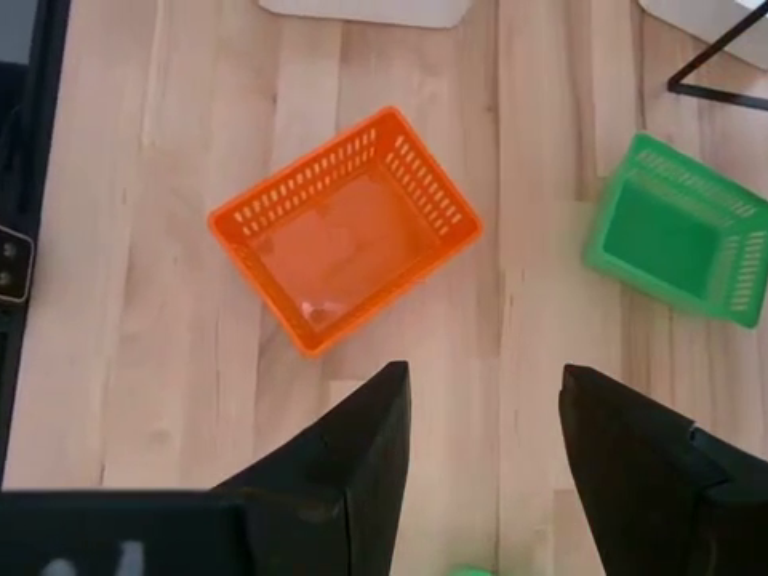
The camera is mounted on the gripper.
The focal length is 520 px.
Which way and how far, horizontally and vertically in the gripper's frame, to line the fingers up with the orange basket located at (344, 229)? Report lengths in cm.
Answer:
left 8.8 and down 4.0
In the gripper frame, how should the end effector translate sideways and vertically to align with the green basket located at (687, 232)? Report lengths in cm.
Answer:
right 21.1 and down 6.1
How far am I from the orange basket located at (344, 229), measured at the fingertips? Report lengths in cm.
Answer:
31.1
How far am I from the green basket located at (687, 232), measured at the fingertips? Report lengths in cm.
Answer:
43.0
